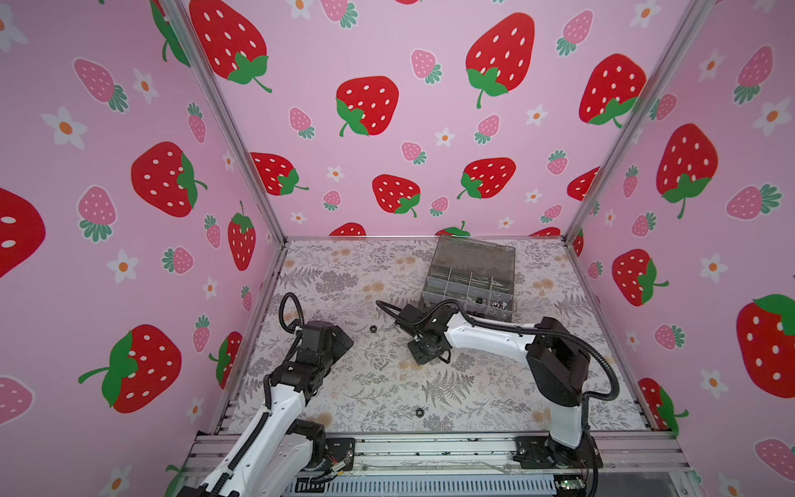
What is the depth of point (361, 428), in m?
0.800
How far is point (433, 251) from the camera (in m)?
1.179
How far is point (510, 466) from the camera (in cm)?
73.8
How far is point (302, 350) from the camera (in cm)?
63.2
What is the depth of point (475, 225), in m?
1.230
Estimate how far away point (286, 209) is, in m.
1.160
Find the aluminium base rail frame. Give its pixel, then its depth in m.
(377, 455), 0.766 m
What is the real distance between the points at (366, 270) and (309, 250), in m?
0.251
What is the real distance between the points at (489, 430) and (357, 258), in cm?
72.2
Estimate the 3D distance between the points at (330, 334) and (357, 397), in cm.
27.6
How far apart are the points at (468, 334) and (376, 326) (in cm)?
45.4
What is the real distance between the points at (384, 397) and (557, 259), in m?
0.825
